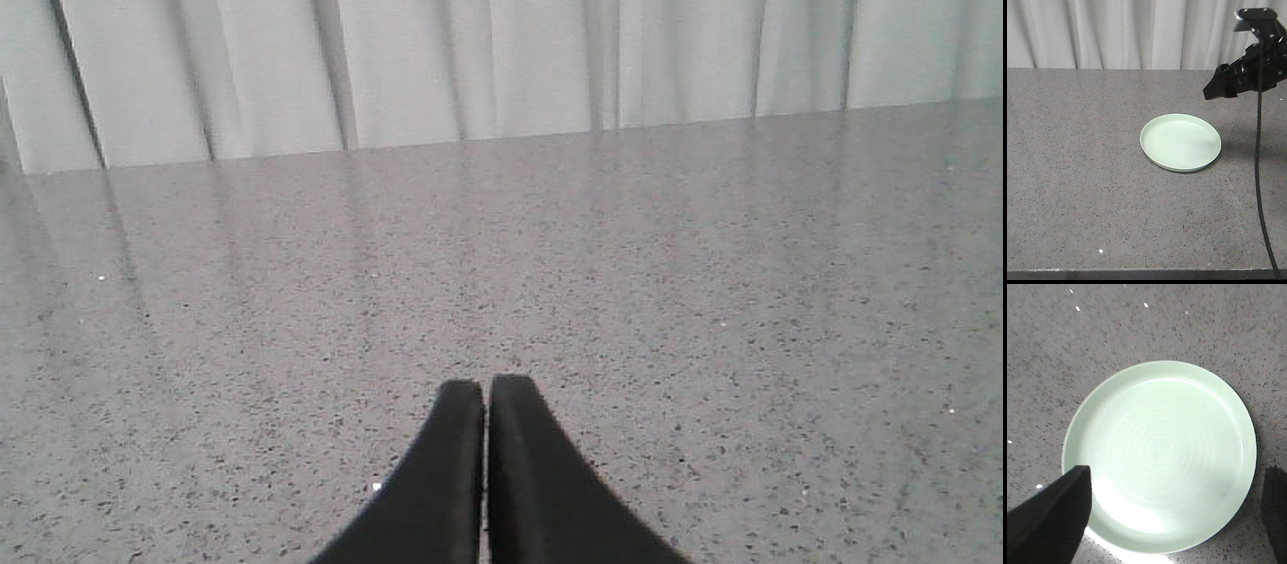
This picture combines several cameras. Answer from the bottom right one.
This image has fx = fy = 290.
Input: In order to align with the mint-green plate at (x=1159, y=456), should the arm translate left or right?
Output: left
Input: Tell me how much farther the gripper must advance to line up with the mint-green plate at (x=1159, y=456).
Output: roughly 159 mm
